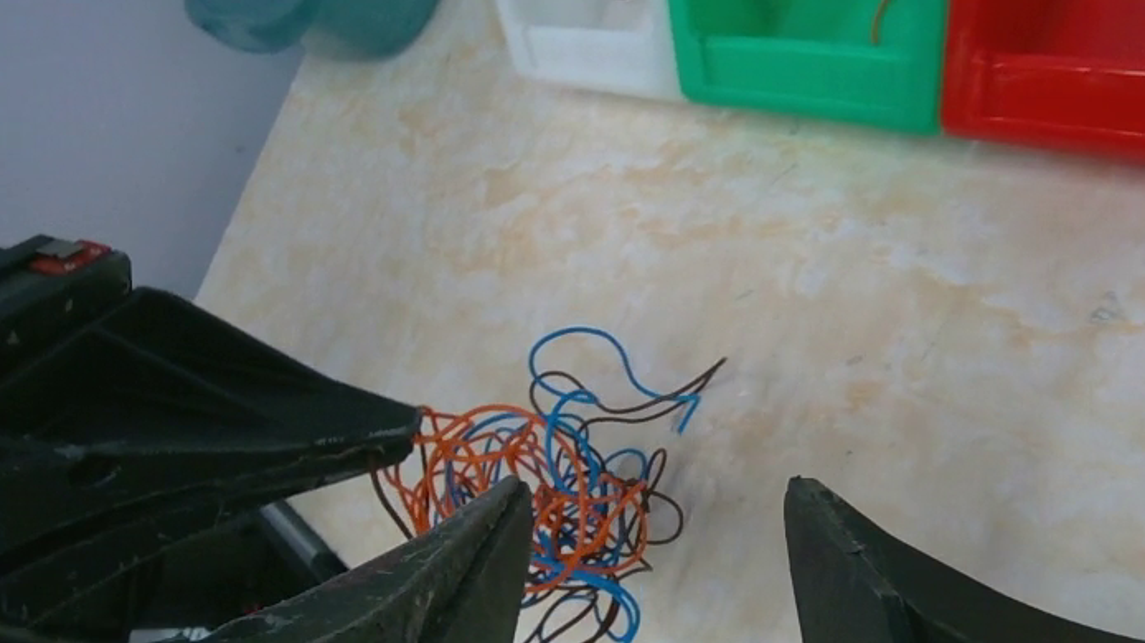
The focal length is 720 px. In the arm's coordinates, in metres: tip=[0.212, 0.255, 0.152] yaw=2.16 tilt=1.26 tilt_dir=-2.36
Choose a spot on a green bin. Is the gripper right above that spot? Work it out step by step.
Green bin: at (779, 51)
Going straight down, the gripper lands at: (865, 553)
Offset right in the picture ~ -0.001 m
Offset up in the picture ~ 0.188 m
Picture right, in the arm's axes = (cos(yaw), sin(yaw)) = (cos(2.16), sin(2.16)) = (-0.556, 0.831)
Picture up, in the arm's axes = (-sin(yaw), cos(yaw)) = (-0.831, -0.556)
Move = offset right * picture right + offset up * picture up = -0.001 * (-0.556, 0.831) + 0.188 * (-0.831, -0.556) = (-0.156, -0.105) m
New position = tip + move = (0.212, 0.255) + (-0.156, -0.105) = (0.056, 0.150) m
Length of the move = sqrt((-0.156)**2 + (-0.105)**2) = 0.188 m
Lined up (within 0.02 m)? 0.188 >= 0.02, so no
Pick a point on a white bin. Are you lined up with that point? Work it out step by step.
White bin: at (589, 40)
Going straight down, the gripper lands at: (865, 553)
Offset right in the picture ~ -0.096 m
Offset up in the picture ~ 0.243 m
Picture right, in the arm's axes = (cos(yaw), sin(yaw)) = (cos(2.16), sin(2.16)) = (-0.556, 0.831)
Picture up, in the arm's axes = (-sin(yaw), cos(yaw)) = (-0.831, -0.556)
Move = offset right * picture right + offset up * picture up = -0.096 * (-0.556, 0.831) + 0.243 * (-0.831, -0.556) = (-0.149, -0.215) m
New position = tip + move = (0.212, 0.255) + (-0.149, -0.215) = (0.063, 0.040) m
Length of the move = sqrt((-0.149)**2 + (-0.215)**2) = 0.262 m
Lined up (within 0.02 m)? 0.262 >= 0.02, so no
